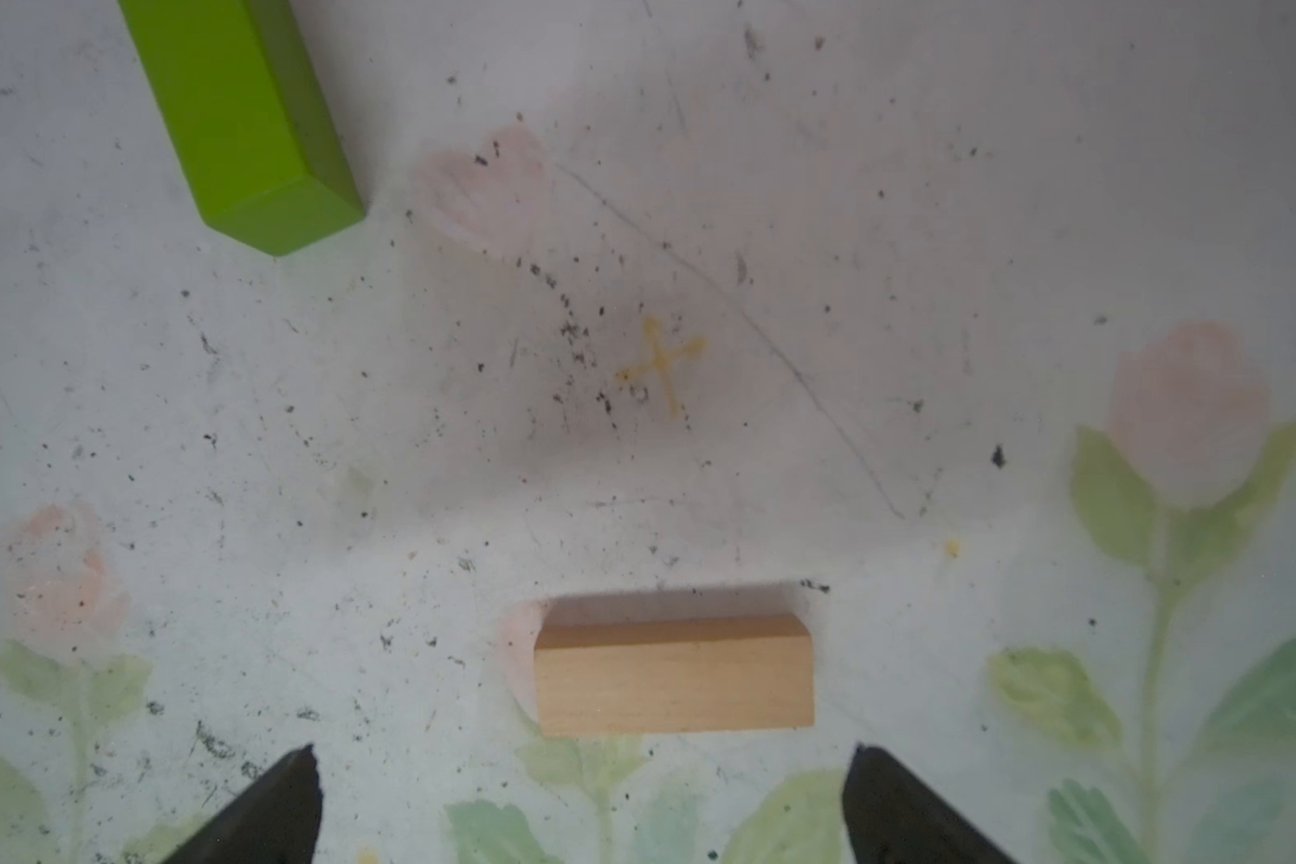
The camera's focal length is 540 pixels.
Prompt: How long is the tan bar in actual size?
A) 0.18 m B) 0.12 m C) 0.29 m D) 0.07 m
Response: D

Prompt: What is the distance between the camera and the tan bar?
A) 0.15 m B) 0.10 m C) 0.36 m D) 0.23 m
Response: A

